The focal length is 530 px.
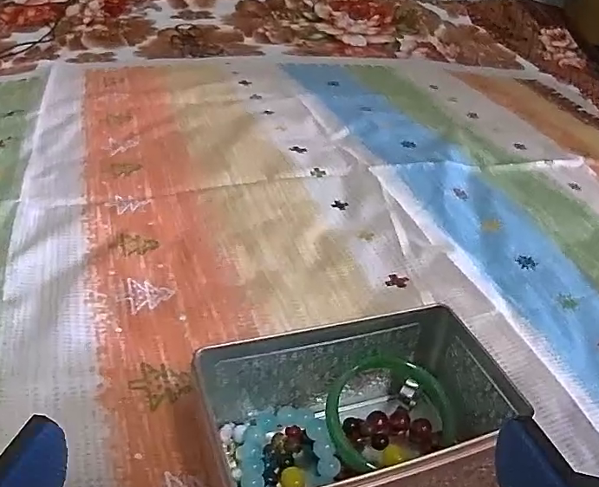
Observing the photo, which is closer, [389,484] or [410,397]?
[389,484]

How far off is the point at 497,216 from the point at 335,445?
0.347 m

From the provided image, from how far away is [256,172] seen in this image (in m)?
0.533

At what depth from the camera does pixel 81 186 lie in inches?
18.99

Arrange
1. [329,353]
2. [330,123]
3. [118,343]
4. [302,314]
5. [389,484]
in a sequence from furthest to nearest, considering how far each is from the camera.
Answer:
[330,123] → [302,314] → [118,343] → [329,353] → [389,484]

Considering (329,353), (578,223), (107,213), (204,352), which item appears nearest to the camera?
(204,352)

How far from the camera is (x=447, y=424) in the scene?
273 mm

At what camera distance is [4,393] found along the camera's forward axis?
271mm

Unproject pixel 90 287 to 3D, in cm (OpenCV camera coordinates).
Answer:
(-15.0, 3.0, 36.3)

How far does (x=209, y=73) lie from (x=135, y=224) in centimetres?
42.5

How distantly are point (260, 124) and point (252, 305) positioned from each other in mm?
325

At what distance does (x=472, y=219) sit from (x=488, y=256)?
0.057 m

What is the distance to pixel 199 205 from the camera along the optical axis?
47.1 centimetres

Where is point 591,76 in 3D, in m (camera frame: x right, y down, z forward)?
(0.684, -0.398, 1.074)

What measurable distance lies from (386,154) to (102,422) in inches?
17.18

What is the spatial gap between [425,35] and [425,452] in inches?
39.83

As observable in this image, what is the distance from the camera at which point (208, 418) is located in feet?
0.689

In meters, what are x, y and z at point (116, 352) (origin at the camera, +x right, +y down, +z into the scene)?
(-0.114, 0.067, 0.315)

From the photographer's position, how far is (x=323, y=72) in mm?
854

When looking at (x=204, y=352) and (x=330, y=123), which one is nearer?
(x=204, y=352)

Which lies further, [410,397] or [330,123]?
[330,123]

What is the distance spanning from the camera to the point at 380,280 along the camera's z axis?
41.0 centimetres

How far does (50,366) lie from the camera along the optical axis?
0.295 meters
